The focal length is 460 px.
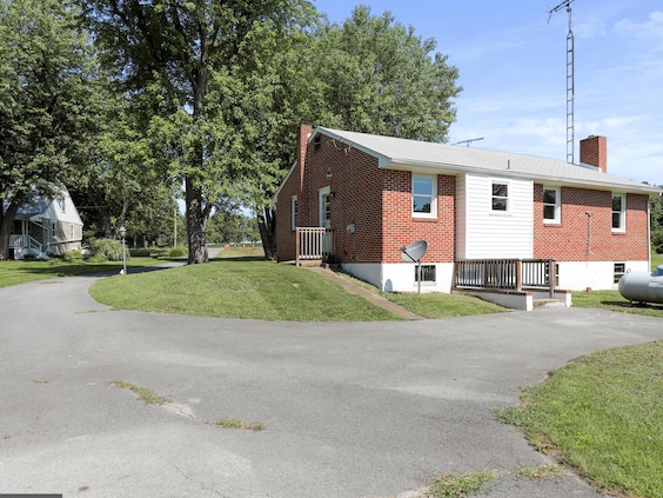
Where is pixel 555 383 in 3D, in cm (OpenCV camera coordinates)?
(282, 168, 577)

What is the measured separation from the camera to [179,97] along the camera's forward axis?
2431 centimetres

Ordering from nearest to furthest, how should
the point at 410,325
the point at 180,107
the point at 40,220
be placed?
the point at 410,325 → the point at 180,107 → the point at 40,220

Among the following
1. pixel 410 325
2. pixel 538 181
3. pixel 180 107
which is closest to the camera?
pixel 410 325

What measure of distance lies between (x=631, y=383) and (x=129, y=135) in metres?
20.8

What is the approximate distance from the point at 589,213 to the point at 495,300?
8.24 meters

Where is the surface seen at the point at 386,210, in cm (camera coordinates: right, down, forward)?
(177, -125, 1488)

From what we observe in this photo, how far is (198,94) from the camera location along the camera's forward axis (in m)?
23.3

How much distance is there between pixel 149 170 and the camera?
69.3 feet

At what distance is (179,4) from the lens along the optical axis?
21514mm

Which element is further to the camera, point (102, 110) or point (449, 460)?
point (102, 110)

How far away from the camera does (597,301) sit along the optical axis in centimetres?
1510

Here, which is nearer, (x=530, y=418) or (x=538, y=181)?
(x=530, y=418)

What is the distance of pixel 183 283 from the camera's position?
1483cm

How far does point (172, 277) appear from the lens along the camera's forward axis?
1617 centimetres

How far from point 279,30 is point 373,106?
909 cm

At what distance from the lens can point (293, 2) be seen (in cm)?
2364

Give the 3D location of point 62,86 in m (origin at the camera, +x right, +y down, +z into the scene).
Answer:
(-18.12, -10.97, 31.77)

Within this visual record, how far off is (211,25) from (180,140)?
589cm

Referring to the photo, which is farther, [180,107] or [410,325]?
[180,107]

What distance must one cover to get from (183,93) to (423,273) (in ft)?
55.1

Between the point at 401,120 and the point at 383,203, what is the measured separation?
2013cm

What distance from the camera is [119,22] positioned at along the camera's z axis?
909 inches
